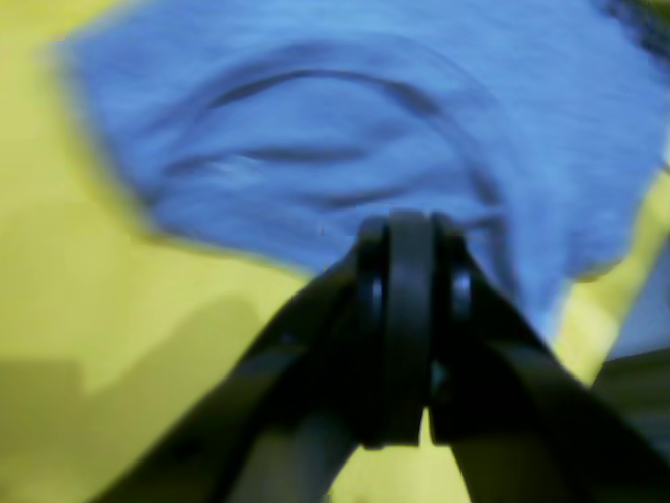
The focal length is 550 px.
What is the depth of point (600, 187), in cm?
31.5
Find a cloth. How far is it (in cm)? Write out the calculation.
Position in the image: (382, 67)
Endpoints: (104, 17), (658, 165)
Apparent size = √((658 − 104)² + (165 − 17)²) = 573 px
Actual size ≈ 30.8 cm
Distance from the camera = focal length × actual size / apparent size = 550 × 30.8 / 573 = 29.6 cm
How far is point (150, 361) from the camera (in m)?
0.206
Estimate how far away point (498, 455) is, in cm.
8.2
